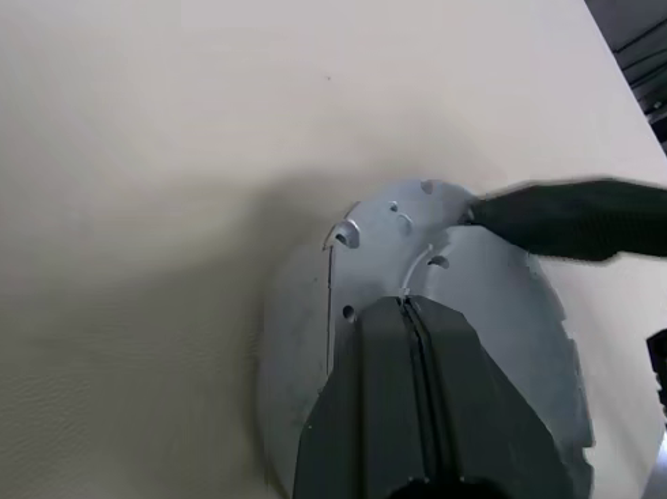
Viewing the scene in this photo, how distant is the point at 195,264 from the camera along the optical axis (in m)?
0.122

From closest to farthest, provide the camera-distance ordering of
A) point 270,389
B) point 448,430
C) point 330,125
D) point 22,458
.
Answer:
point 448,430
point 22,458
point 270,389
point 330,125

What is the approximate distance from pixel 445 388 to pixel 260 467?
0.211 feet

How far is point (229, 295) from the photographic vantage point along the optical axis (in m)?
0.125

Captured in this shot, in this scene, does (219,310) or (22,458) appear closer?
(22,458)

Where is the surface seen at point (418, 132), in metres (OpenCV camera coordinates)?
(0.034, -0.047, 0.214)

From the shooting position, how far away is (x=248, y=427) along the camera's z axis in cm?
11.5

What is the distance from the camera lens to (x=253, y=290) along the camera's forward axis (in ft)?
0.428

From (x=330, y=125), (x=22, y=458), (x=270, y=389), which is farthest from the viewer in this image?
(x=330, y=125)

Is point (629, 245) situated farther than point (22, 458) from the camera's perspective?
Yes

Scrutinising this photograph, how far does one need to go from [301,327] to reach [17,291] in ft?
0.170

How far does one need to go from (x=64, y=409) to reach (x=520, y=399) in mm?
77

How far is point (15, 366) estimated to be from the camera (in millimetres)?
91

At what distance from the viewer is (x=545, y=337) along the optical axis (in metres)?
0.132

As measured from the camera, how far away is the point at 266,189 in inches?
5.73

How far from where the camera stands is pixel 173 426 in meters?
0.104

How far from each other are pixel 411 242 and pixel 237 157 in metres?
0.055

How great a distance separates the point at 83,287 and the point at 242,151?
0.193 feet

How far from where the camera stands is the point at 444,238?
123 mm

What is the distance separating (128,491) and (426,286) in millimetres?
69

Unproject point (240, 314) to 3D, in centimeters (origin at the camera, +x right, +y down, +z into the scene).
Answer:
(-2.2, 1.5, 12.5)

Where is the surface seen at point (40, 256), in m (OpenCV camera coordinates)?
(-0.055, 0.001, 0.101)

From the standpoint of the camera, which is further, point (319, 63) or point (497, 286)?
point (319, 63)
